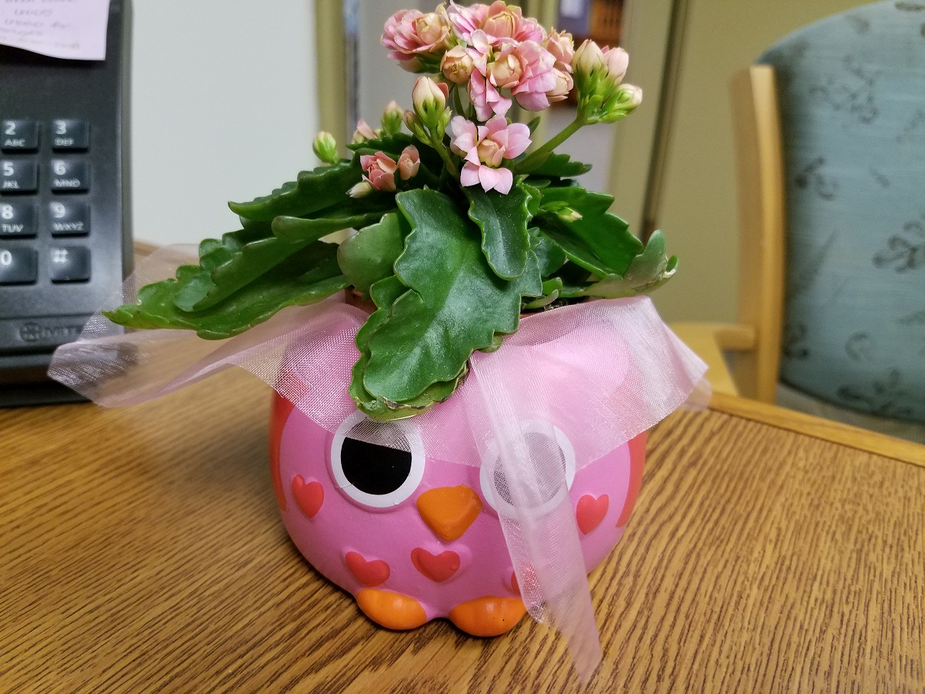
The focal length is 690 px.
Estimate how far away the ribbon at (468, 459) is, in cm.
19.3
